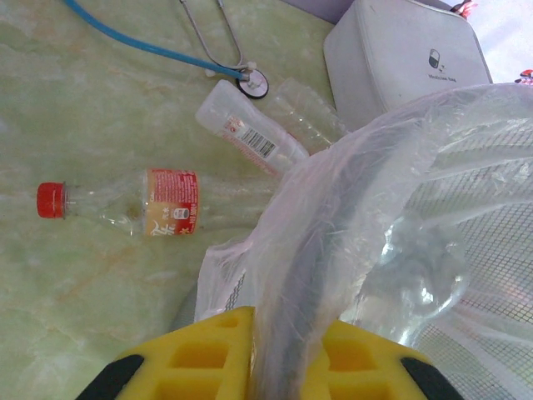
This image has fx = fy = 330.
Q: How far should the jaws open to grab the red label at (172, 189)?
A: Approx. 43 millimeters
Q: Camera-wise, the stethoscope or the red label at (172, 189), which is closer?
A: The red label
